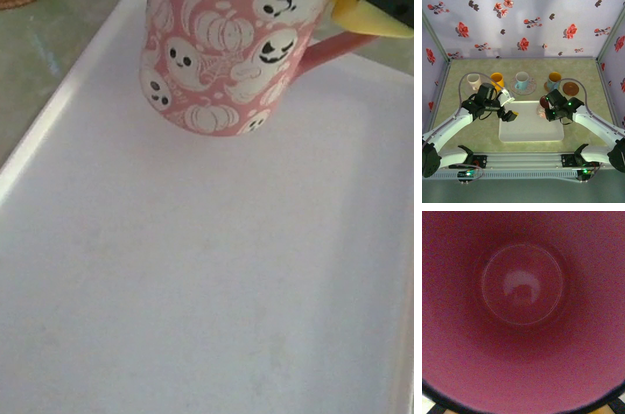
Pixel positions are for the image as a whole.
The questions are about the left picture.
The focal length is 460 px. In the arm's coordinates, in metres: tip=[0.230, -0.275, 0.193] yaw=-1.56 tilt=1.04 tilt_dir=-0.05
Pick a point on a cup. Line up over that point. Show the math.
Cup: at (228, 31)
Spot straight below the gripper: (162, 376)
Offset right in the image ≈ 0.016 m
Offset up in the image ≈ 0.125 m
Image right, in the arm's axes = (cos(yaw), sin(yaw)) = (cos(-1.56), sin(-1.56)) = (0.011, -1.000)
Image up, in the arm's axes = (-sin(yaw), cos(yaw)) = (1.000, 0.011)
Move = offset right × image right + offset up × image up = 0.016 × (0.011, -1.000) + 0.125 × (1.000, 0.011) = (0.125, -0.015) m
Target = tip + move = (0.230, -0.275) + (0.125, -0.015) = (0.355, -0.290) m
Distance to move = √(0.125² + (-0.015)²) = 0.126 m
Lined up before the move (within 0.02 m)? 0.126 ≥ 0.02, so no
